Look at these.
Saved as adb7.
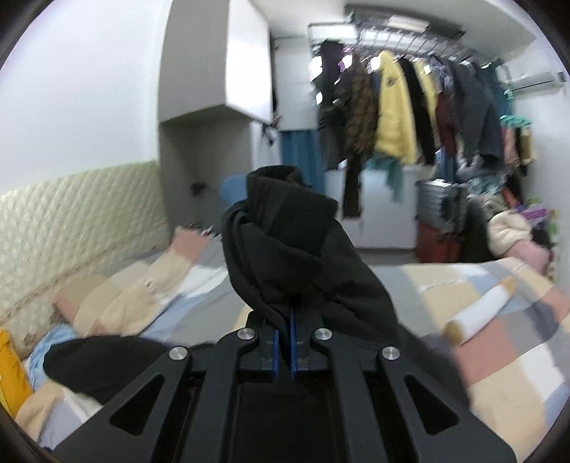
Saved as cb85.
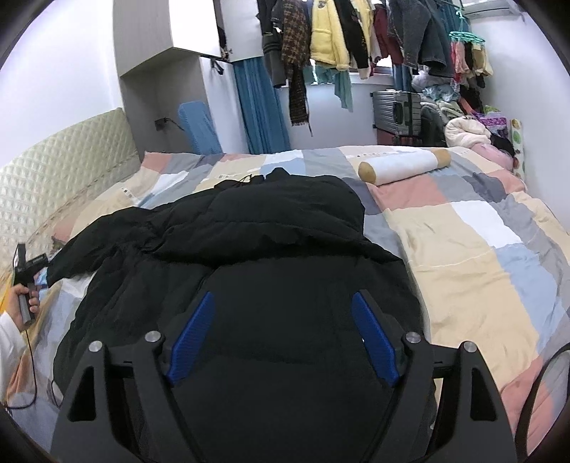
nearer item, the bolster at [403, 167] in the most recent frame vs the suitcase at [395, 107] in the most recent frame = the bolster
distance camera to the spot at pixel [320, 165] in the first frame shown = 198.1 centimetres
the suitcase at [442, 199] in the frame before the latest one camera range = 141.9 centimetres
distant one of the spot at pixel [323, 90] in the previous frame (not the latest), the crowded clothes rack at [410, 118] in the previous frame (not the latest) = the spot at pixel [323, 90] in the previous frame (not the latest)
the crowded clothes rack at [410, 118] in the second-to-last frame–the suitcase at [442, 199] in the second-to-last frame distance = 88.8 centimetres
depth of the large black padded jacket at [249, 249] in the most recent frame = 32.0 centimetres
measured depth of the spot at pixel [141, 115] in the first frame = 95.1 centimetres
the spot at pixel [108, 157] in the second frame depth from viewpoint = 87.6 centimetres
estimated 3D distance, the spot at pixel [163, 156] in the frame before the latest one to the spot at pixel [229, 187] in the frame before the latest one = 50.3 centimetres
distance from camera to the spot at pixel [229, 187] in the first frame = 103.4 centimetres
